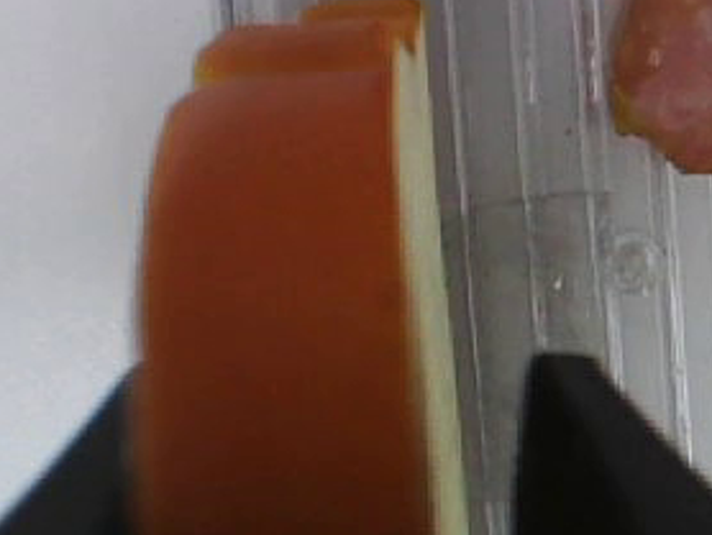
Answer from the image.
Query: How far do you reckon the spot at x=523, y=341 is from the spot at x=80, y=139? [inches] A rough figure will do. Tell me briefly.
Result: Estimated: 3 inches.
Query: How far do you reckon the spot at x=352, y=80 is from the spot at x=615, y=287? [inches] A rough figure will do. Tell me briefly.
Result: Estimated: 5 inches.
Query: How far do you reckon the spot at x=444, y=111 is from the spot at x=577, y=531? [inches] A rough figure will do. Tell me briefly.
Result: Estimated: 5 inches.
